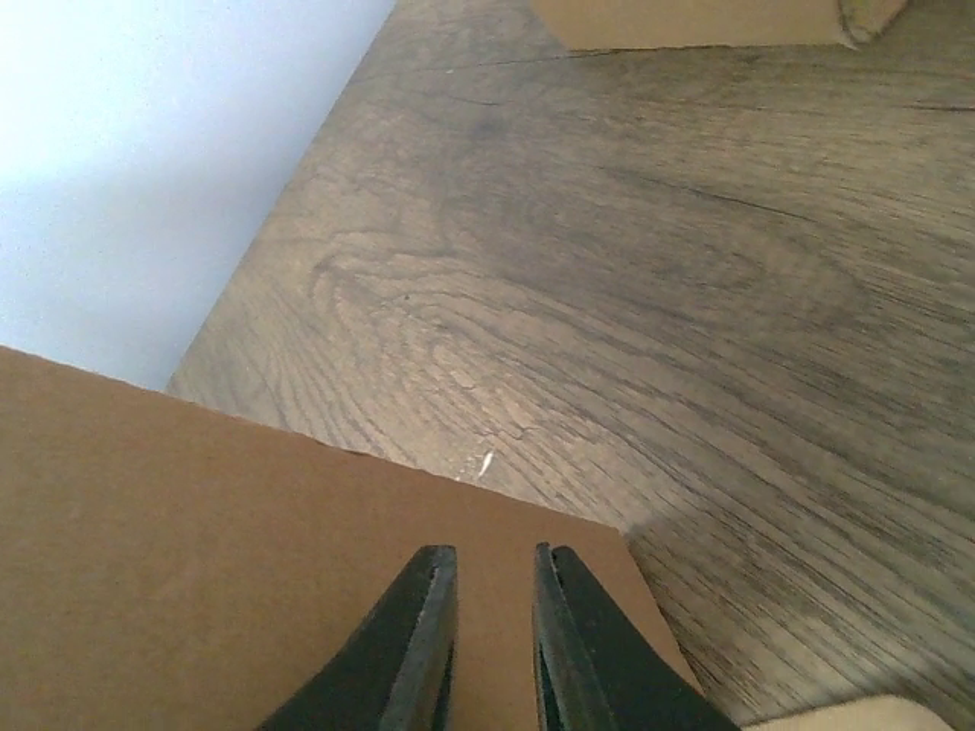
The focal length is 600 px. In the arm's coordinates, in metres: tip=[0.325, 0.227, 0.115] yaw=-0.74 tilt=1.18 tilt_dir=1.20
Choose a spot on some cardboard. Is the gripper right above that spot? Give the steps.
Cardboard: pixel (584, 23)
Spot straight below the gripper: (749, 656)
Error right in the picture ≈ -0.002 m
Error up in the picture ≈ 0.300 m
Picture right, in the arm's axes = (cos(yaw), sin(yaw)) = (cos(-0.74), sin(-0.74)) = (0.738, -0.674)
Picture up, in the arm's axes = (-sin(yaw), cos(yaw)) = (0.674, 0.738)
Move = error right · picture right + error up · picture up = -0.002 · (0.738, -0.674) + 0.300 · (0.674, 0.738) = (0.201, 0.223) m
New position = tip + move = (0.325, 0.227) + (0.201, 0.223) = (0.526, 0.450) m
Distance to move = √(0.201² + 0.223²) = 0.300 m
Lined up (within 0.02 m)? 0.300 ≥ 0.02, so no
